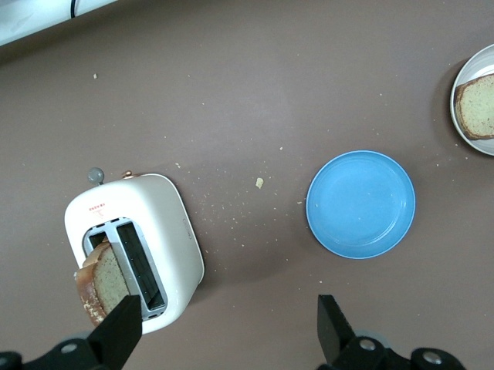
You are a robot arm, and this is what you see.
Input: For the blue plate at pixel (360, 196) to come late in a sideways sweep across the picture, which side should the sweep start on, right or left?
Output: left
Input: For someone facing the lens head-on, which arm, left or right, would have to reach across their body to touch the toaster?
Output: left
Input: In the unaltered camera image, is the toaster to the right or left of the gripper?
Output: left
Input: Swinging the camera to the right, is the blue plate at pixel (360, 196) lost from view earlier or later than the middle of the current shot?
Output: later
